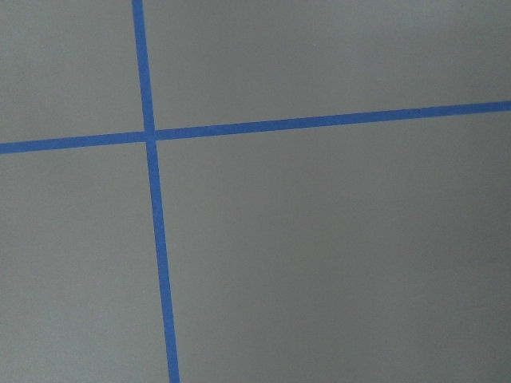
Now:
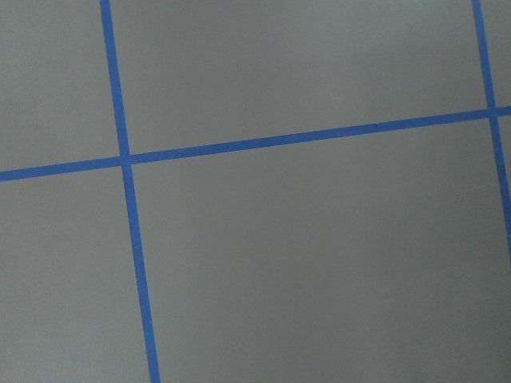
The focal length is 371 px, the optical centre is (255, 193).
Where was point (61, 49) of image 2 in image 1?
[85, 13]
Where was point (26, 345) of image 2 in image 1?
[40, 325]
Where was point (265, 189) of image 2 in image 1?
[297, 173]
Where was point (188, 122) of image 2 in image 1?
[218, 98]
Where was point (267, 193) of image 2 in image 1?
[298, 178]
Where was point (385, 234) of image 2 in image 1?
[421, 227]
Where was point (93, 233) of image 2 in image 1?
[113, 212]
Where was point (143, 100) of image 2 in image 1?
[171, 71]
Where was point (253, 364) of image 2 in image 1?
[275, 355]
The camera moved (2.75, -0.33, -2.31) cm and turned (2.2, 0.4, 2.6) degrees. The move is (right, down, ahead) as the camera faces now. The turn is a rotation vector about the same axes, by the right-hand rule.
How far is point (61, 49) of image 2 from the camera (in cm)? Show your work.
In image 1: (85, 13)
Lens distortion: small
Without the rotation = (85, 13) rotated by (-2.2, -0.4, -2.6) degrees = (77, 38)
Shift in x = 77 - 61 = 16 px
Pixels from centre = 77 - 255 = -178 px
Depth = (focal length * move right - pixels from centre * move ahead) / shift = (371 * 2.75 - (-178) * (-2.31)) / 16 = (1020.25 - 411.18) / 16 = 609.07 / 16 = 38.1 cm
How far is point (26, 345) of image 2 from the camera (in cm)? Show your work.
In image 1: (40, 325)
Lens distortion: small
Without the rotation = (40, 325) rotated by (-2.2, -0.4, -2.6) degrees = (40, 352)
Shift in x = 40 - 26 = 14 px
Pixels from centre = 40 - 255 = -215 px
Depth = (focal length * move right - pixels from centre * move ahead) / shift = (371 * 2.75 - (-215) * (-2.31)) / 14 = (1020.25 - 496.65) / 14 = 523.6 / 14 = 37.4 cm
